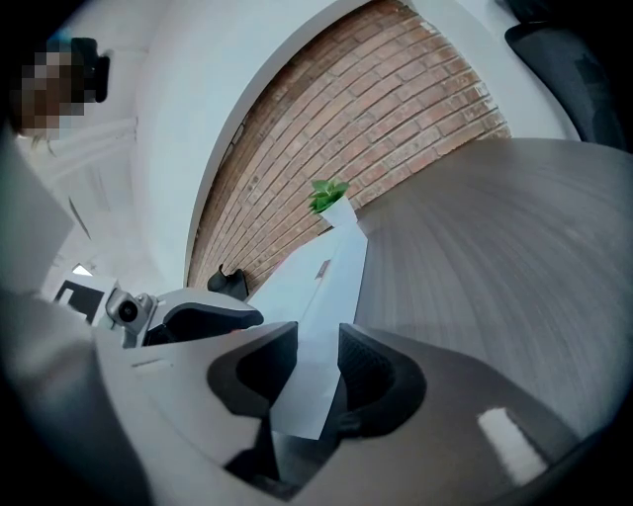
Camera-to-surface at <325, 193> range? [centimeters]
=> about 44 centimetres
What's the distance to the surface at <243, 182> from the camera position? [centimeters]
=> about 73 centimetres
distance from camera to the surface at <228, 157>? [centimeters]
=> about 67 centimetres
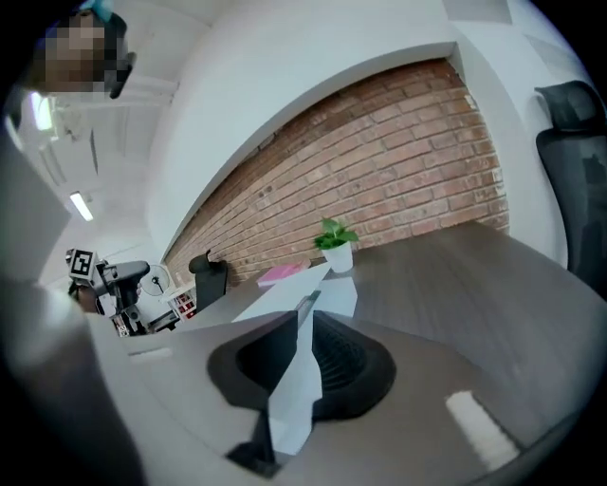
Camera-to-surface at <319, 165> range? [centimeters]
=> about 59 centimetres
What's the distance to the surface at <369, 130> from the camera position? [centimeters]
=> about 45 centimetres
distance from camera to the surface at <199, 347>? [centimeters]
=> about 4 centimetres
